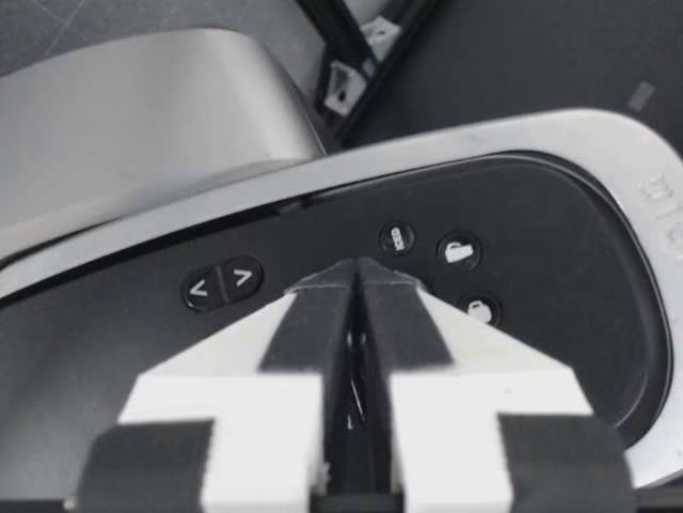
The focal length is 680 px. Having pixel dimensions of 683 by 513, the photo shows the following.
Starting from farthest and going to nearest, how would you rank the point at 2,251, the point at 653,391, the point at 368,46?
the point at 368,46 > the point at 2,251 > the point at 653,391

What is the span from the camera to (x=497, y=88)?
45.8 centimetres

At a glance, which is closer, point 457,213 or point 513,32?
point 457,213

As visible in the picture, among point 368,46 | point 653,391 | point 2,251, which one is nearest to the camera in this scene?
point 653,391

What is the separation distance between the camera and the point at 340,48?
436 mm

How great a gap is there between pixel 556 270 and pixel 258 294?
73 millimetres

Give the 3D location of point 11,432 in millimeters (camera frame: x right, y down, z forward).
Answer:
(-93, 48, 180)

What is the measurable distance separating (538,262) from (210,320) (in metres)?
0.082

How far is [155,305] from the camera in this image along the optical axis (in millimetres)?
175

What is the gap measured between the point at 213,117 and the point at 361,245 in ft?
0.217

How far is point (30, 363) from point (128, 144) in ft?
0.218

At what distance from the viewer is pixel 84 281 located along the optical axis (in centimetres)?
18.1

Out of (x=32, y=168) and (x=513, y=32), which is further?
(x=513, y=32)

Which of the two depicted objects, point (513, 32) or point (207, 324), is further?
point (513, 32)

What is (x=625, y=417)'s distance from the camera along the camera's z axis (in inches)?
6.15

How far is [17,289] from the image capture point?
0.620 ft

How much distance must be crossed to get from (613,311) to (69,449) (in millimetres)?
140

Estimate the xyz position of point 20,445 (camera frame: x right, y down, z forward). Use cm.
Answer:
(-9.0, 5.1, 17.9)

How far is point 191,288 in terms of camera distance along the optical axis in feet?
0.567

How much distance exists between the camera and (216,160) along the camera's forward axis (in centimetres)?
19.5

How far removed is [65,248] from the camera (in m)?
0.188

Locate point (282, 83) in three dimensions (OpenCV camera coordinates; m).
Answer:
(-0.025, -0.053, 0.215)

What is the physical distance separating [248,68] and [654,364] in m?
0.143
